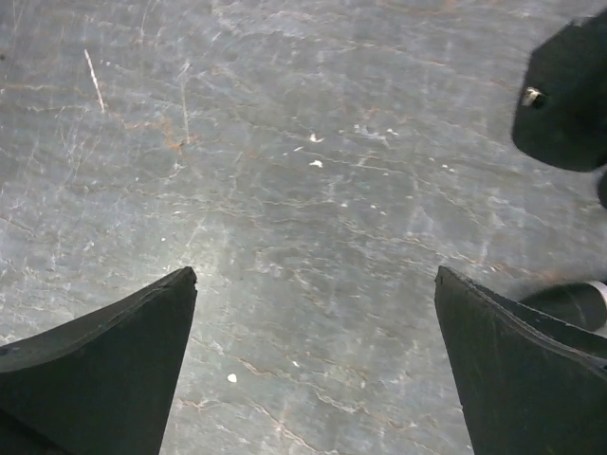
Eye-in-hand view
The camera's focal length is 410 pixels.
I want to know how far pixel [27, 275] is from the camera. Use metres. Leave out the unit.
0.371
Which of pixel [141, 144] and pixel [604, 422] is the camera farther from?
pixel [141, 144]
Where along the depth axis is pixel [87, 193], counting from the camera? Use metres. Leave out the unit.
0.381
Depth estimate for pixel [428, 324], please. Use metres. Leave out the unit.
0.351
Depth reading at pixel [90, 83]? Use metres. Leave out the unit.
0.400
